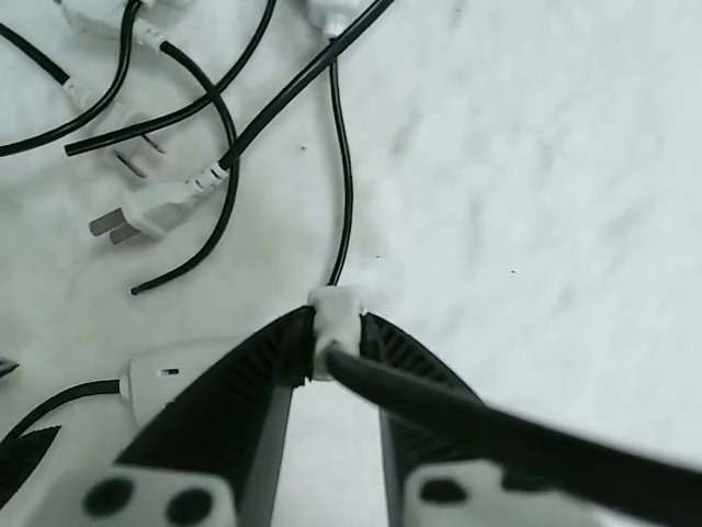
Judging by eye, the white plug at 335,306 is 135 millimeters from the camera.
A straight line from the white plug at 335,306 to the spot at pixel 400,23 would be 124 millimeters long.
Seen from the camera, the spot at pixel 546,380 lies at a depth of 184 millimeters.
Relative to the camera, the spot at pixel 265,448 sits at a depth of 93 millimeters.
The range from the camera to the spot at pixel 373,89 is 196 millimeters.
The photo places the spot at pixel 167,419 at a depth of 93 millimeters.
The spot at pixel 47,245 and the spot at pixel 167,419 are 151 millimeters apart.
